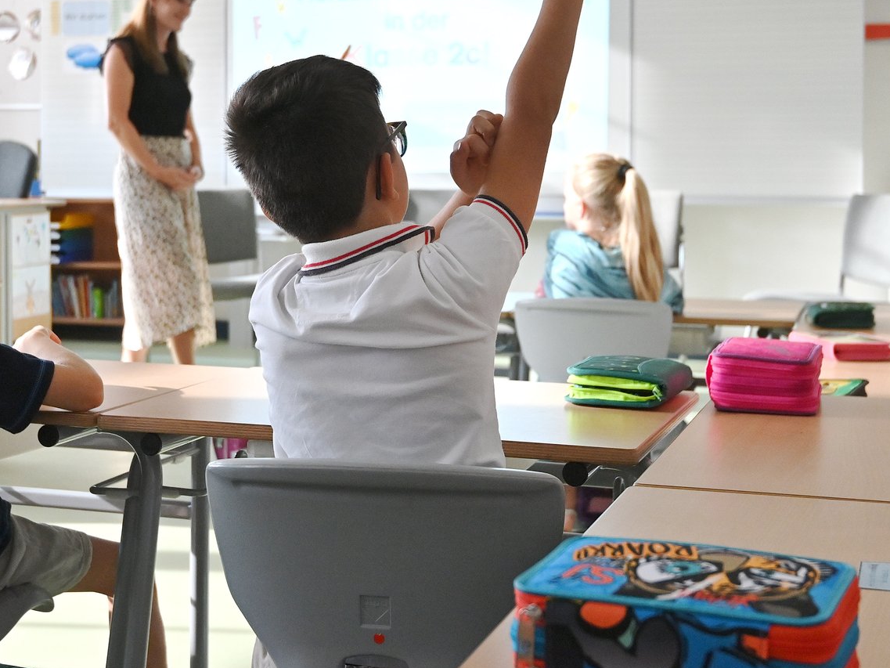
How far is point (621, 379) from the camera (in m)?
1.995
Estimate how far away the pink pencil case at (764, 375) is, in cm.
187.7
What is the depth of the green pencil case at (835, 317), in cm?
305.5
